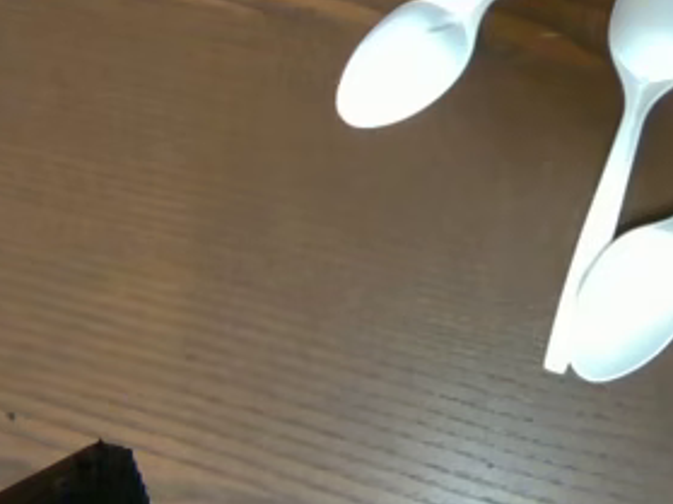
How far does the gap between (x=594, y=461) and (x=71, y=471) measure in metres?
0.228

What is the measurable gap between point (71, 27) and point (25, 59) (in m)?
0.023

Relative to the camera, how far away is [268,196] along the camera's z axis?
0.314 metres

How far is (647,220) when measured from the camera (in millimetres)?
270

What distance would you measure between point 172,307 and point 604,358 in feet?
0.550

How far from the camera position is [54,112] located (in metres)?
0.341

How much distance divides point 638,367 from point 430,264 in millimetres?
86

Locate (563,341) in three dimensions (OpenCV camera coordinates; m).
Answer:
(0.083, 0.033, 0.280)

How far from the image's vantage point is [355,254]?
304 millimetres

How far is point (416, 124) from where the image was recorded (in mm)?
296

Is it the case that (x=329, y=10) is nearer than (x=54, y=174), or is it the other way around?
(x=329, y=10)

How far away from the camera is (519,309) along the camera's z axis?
0.285 metres

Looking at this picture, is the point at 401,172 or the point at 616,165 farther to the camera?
the point at 401,172

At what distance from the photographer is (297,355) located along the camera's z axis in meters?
0.311

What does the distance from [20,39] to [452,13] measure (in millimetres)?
178

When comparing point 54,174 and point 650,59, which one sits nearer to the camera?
point 650,59

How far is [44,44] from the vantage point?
13.48 inches

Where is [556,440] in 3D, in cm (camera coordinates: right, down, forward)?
(8.1, 6.9, 28.2)

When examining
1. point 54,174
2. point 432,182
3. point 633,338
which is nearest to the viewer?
point 633,338

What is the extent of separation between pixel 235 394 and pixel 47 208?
4.23 inches

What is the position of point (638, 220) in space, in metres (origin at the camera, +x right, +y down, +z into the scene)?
(0.109, -0.011, 0.271)

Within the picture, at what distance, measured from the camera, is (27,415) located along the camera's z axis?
0.346m

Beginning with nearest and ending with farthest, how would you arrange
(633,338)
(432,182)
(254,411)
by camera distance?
(633,338) → (432,182) → (254,411)
